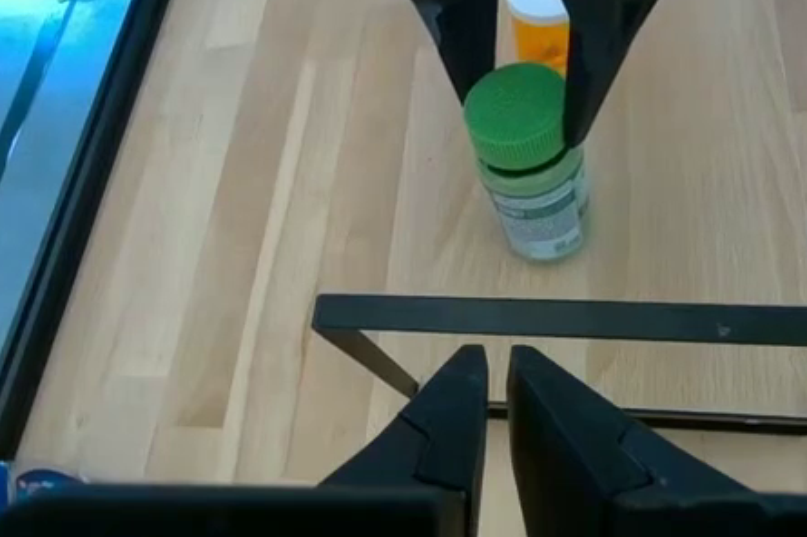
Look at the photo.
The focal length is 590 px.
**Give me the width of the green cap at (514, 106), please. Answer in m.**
It measures about 0.038 metres.

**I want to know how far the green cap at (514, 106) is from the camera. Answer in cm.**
23.5 centimetres from the camera.

